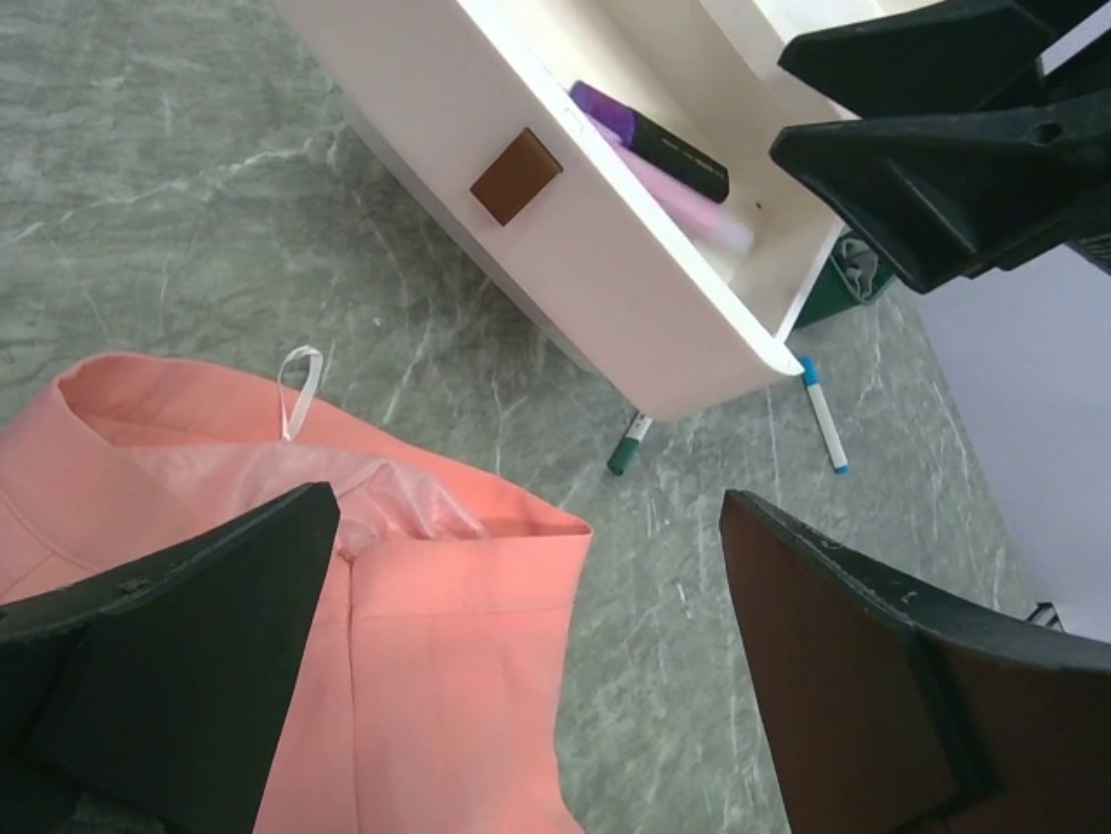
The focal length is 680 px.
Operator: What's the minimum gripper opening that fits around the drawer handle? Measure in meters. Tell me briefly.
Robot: Roughly 0.020m.
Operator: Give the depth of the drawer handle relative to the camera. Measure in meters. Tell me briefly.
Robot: 0.254m from the camera.
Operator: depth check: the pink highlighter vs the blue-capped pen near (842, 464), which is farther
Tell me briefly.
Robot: I think the blue-capped pen.
